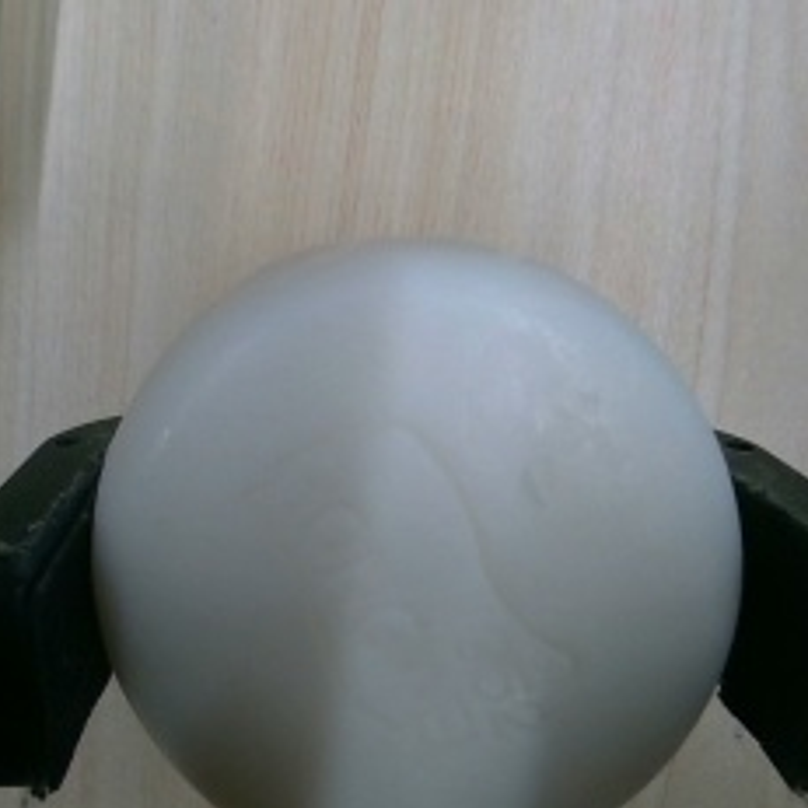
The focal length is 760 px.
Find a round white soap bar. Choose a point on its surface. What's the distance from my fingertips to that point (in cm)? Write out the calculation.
Where the fingertips would meet: at (390, 470), depth ≈ 11.4 cm
Round white soap bar: at (421, 568), depth ≈ 6.6 cm
Ahead = object depth − fingertip depth = 6.6 − 11.4 = -4.8 cm
Right of the fingertips ≈ -0.1 cm
Down from the fingertips ≈ 0.6 cm
Straight-line distance = √(ahead² + right² + down²) = √((-4.8)² + (-0.1)² + 0.6²) = 4.8 cm
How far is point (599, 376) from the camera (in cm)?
6.8
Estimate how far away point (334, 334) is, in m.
0.067
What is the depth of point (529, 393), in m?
0.066
